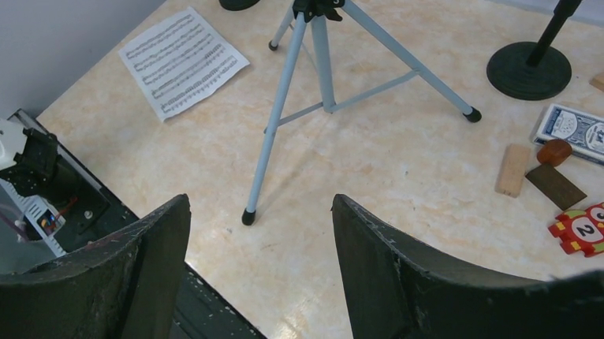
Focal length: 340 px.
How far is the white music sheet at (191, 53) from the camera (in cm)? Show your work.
Physical size ≈ 20.9 cm
Opposite edges: (140, 88), (219, 35)
Size in pixels = √((219 − 140)² + (88 − 35)²) = 95 px
Depth = focal length × physical size / size in pixels = 340 × 20.9 / 95 = 74.8 cm
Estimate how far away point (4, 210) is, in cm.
64.6
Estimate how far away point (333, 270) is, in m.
0.464
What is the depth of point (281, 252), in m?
0.492
